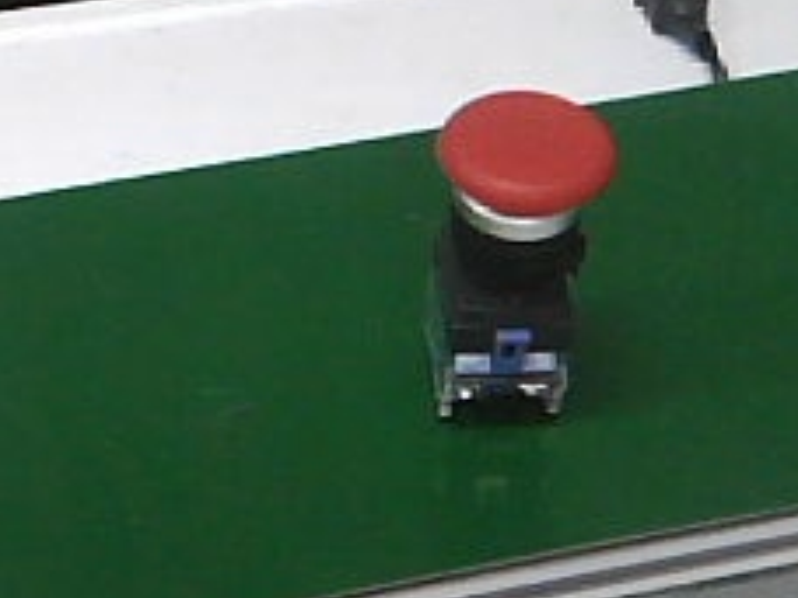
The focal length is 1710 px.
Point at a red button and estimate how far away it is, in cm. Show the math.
Position in the image: (523, 152)
Opposite edges: (439, 153), (617, 153)
Size in pixels = 617 - 439 = 178 px
Physical size ≈ 3.7 cm
Depth = focal length · physical size / size in pixels = 1710 · 3.7 / 178 = 35.5 cm
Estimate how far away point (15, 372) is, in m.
0.43
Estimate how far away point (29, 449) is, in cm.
41.1
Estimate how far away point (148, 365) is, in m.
0.43
